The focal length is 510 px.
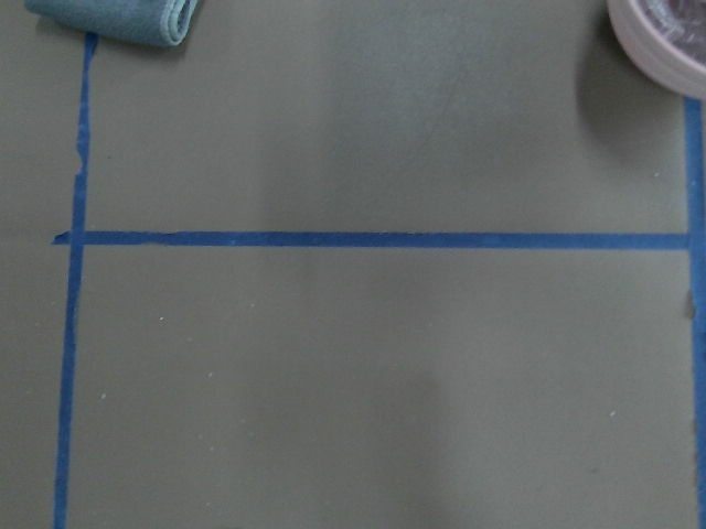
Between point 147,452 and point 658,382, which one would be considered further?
point 147,452

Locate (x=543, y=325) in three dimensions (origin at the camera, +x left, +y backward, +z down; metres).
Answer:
(-0.116, -0.314, 0.039)

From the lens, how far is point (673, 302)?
1.000 feet

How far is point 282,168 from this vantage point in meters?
0.342

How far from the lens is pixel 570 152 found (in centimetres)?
31.9

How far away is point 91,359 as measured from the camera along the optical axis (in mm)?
350

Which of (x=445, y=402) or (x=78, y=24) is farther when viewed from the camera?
(x=78, y=24)

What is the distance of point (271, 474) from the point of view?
0.328 meters

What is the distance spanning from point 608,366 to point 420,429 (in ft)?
0.392

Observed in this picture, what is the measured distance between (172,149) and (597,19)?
0.292 meters

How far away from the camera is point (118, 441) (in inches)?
13.49

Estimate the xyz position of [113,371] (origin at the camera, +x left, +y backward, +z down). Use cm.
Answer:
(16.4, -34.7, 7.4)

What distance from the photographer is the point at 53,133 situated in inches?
14.43

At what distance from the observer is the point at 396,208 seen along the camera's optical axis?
330 millimetres

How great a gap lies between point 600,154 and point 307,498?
0.284 m

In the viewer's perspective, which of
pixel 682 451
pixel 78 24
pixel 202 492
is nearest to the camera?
pixel 682 451

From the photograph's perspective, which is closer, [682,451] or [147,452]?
[682,451]

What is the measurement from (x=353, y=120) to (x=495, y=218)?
113 mm

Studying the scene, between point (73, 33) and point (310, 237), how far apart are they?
0.769ft

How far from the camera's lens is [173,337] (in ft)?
1.126

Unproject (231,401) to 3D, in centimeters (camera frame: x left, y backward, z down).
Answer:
(8.1, -33.5, 9.1)

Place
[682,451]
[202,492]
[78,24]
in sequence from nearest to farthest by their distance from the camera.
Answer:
[682,451] → [202,492] → [78,24]

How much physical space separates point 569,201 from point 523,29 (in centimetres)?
11.6
